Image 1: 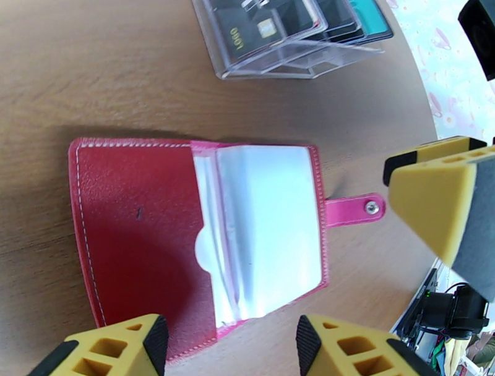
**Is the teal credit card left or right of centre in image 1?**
right

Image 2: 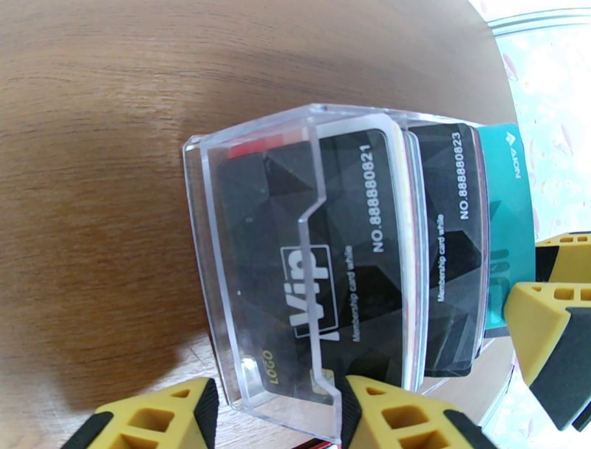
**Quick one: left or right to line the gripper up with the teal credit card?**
right

